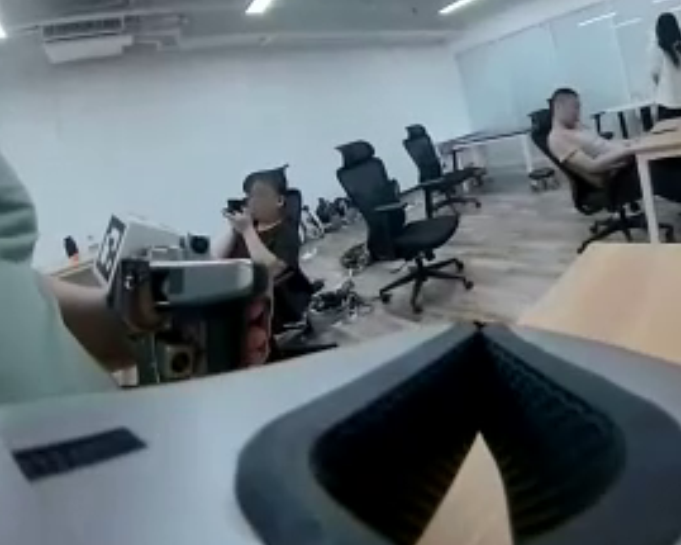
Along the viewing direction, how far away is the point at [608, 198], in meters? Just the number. 1.941
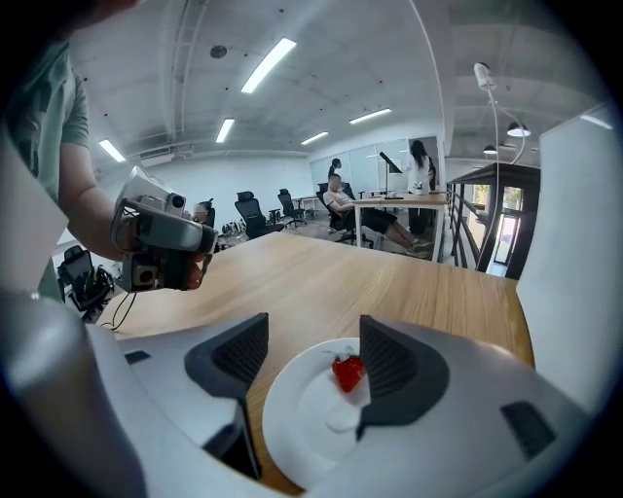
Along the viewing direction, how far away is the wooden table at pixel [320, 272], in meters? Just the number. 0.332
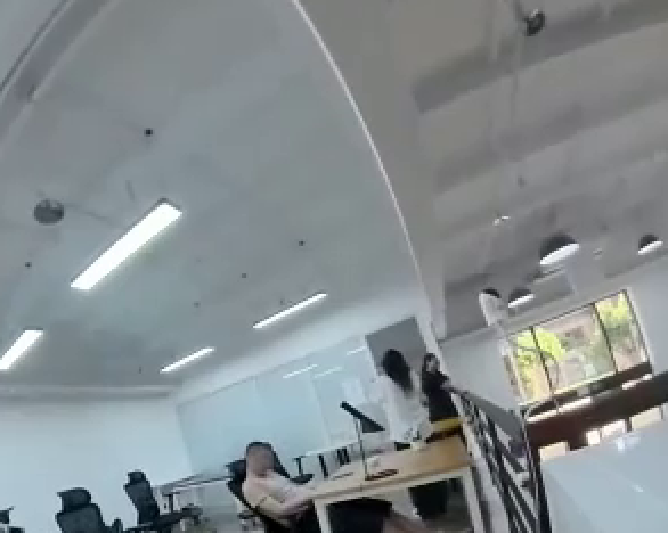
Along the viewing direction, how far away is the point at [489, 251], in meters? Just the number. 7.255
